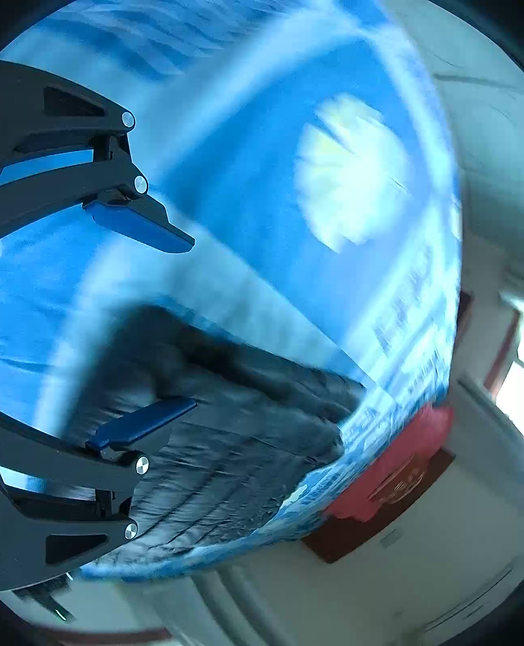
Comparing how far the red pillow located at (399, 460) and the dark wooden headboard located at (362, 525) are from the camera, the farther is the dark wooden headboard.
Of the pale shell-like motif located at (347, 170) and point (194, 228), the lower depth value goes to point (194, 228).
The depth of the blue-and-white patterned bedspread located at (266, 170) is 14.0 cm.
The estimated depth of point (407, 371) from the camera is 50.0 cm.
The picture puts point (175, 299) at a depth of 15.4 cm.
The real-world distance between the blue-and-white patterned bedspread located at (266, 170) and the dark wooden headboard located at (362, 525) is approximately 189.9 cm.
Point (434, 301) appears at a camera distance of 39.4 cm.
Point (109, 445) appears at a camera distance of 6.1 cm.
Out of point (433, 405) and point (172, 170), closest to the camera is point (172, 170).
